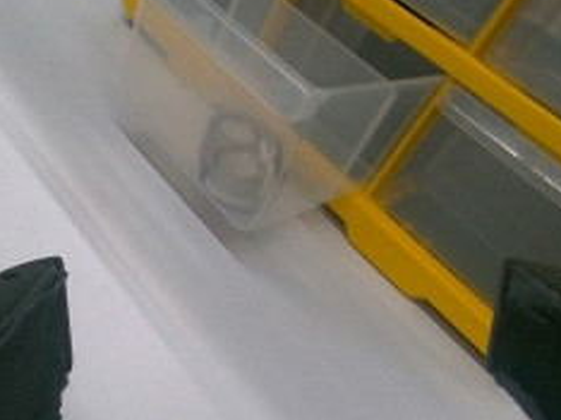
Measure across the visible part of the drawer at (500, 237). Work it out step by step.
Real size ≈ 7.7 cm
Endpoints: (467, 283), (557, 161)
Size in pixels = sqrt((557 - 467)^2 + (283 - 161)^2) = 152 px
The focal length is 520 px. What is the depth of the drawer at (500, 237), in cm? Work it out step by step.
Distance from the camera = focal length * real size / size in pixels = 520 * 7.7 / 152 = 26.3 cm
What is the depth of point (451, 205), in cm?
28.1
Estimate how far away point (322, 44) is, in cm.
26.2
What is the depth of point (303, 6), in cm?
31.4
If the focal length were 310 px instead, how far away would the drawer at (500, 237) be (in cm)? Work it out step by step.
Distance from the camera = focal length * real size / size in pixels = 310 * 7.7 / 152 = 15.7 cm
